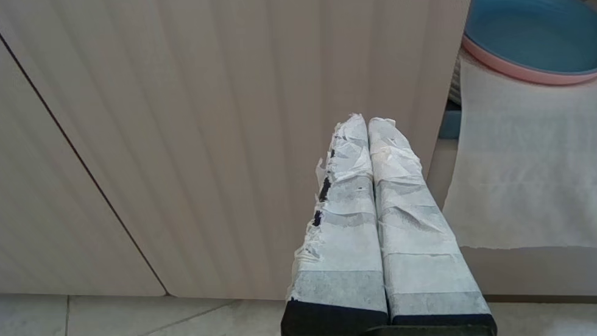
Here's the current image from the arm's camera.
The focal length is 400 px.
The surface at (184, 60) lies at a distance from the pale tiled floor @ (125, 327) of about 62 cm.
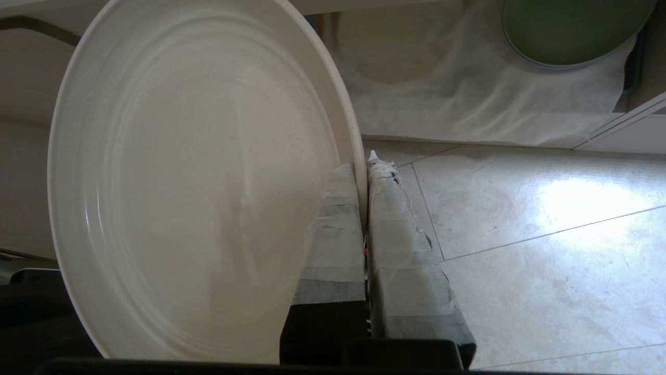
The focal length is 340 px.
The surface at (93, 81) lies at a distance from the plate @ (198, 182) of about 8 cm.
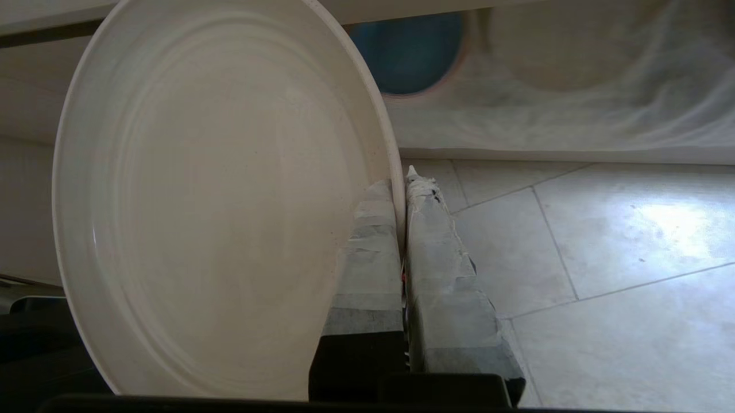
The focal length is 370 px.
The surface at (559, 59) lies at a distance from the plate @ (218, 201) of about 59 cm.
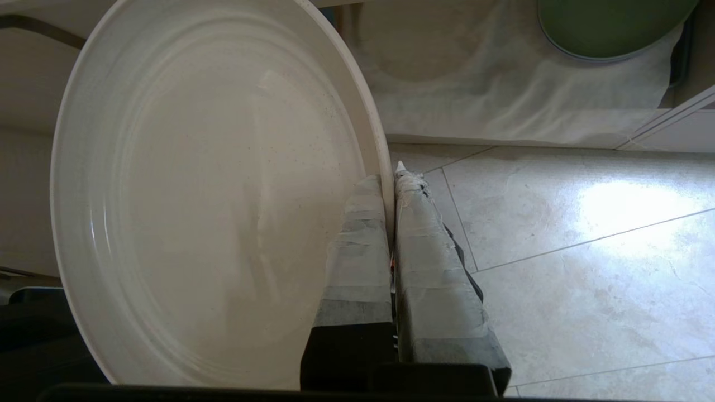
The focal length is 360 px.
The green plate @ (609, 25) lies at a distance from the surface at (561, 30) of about 6 cm.
